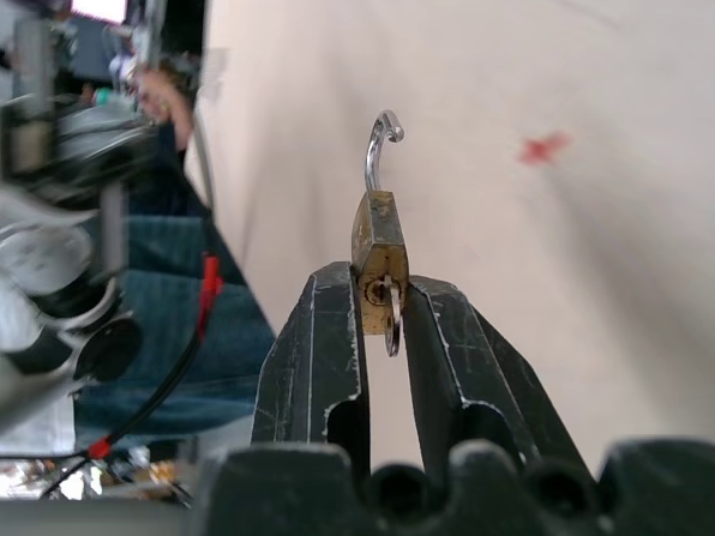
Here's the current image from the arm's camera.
In camera coordinates, the brass padlock seen at x=377, y=248 has a depth of 9.2 centimetres.
In camera coordinates, the spot at x=10, y=238 has a depth of 28.7 centimetres.
In camera coordinates, the thin silvery key seen at x=391, y=325 has a depth of 9.5 centimetres.
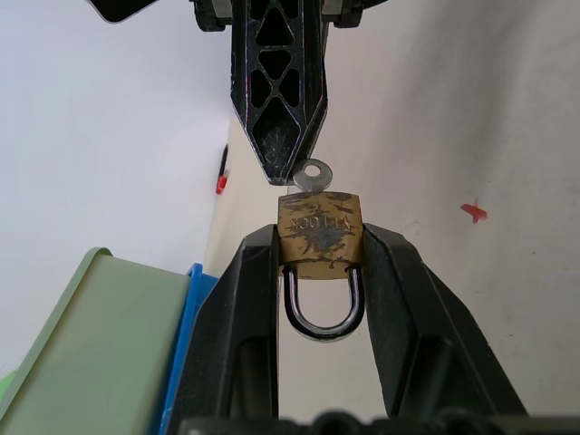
In camera coordinates, the key seen at x=314, y=177 has a depth of 10.5 centimetres.
In camera coordinates, the spot at x=565, y=358 has a depth of 11.1 centimetres.
In camera coordinates, the brass padlock seen at x=319, y=236 has a depth of 9.1 centimetres.
